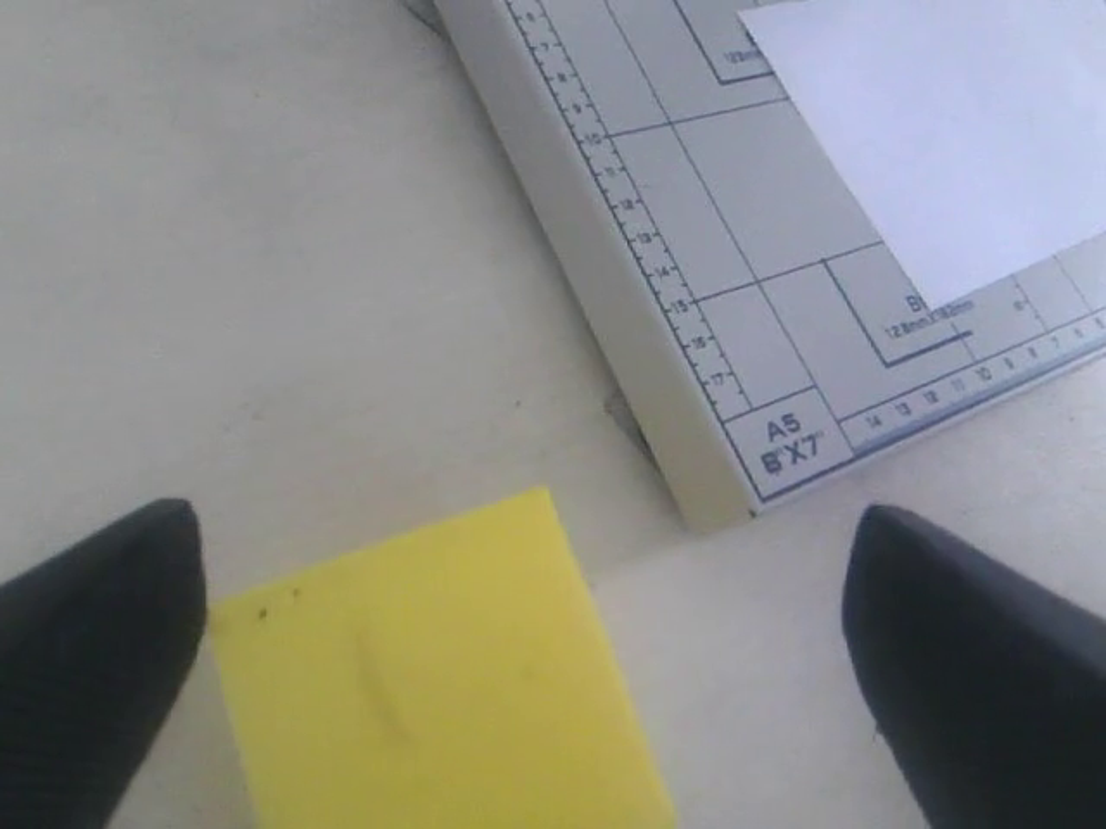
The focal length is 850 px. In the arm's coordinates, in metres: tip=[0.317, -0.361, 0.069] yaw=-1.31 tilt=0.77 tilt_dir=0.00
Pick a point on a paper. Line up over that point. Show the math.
Paper: pixel (424, 681)
Where the gripper would land: (518, 623)
Error right in the picture ≈ -0.015 m
Error up in the picture ≈ -0.009 m
Picture right, in the arm's axes = (cos(yaw), sin(yaw)) = (cos(-1.31), sin(-1.31)) = (0.258, -0.966)
Picture up, in the arm's axes = (-sin(yaw), cos(yaw)) = (0.966, 0.258)
Move = error right × picture right + error up × picture up = -0.015 × (0.258, -0.966) + (-0.009) × (0.966, 0.258) = (-0.013, 0.012) m
Target = tip + move = (0.317, -0.361) + (-0.013, 0.012) = (0.304, -0.349) m
Distance to move = √((-0.013)² + 0.012²) = 0.018 m
Lined up before the move (within 0.02 m)? 0.018 < 0.02, so yes
